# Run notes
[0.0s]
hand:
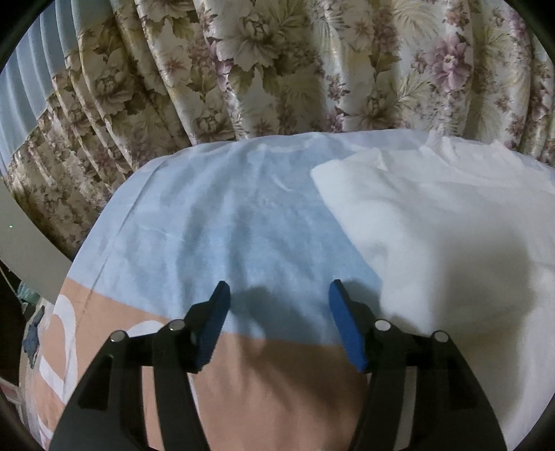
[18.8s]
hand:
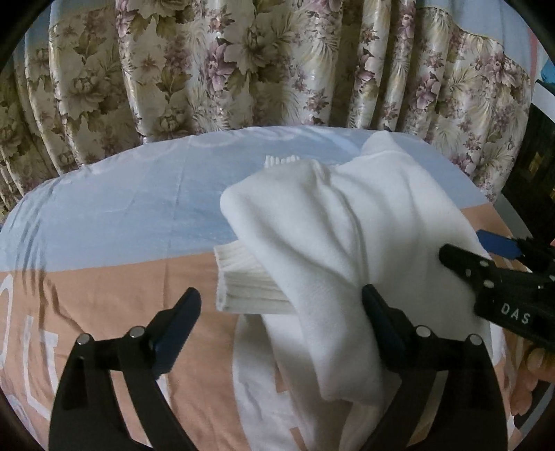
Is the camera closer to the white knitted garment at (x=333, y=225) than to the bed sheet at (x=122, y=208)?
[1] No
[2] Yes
2
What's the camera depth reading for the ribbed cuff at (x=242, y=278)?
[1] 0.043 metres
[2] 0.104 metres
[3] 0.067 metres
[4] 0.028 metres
2
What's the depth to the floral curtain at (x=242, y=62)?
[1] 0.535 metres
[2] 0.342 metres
2
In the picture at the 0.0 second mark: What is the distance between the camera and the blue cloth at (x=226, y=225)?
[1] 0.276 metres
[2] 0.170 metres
2
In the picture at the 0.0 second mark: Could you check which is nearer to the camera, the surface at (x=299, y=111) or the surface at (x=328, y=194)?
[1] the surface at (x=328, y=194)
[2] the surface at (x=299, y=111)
1
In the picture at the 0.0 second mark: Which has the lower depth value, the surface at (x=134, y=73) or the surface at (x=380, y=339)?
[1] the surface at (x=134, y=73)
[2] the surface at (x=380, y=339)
2
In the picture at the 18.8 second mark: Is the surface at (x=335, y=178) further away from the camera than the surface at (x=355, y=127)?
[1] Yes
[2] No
2
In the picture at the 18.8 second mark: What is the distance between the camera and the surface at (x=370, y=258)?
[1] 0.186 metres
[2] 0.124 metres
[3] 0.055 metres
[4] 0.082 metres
2
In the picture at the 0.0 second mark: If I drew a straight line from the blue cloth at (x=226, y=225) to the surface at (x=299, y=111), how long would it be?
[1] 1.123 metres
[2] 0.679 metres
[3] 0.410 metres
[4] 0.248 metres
3
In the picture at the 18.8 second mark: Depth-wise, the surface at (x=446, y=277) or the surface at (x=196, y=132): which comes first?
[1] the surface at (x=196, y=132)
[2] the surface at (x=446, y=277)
2
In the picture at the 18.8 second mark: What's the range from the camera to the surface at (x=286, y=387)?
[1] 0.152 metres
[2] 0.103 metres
2
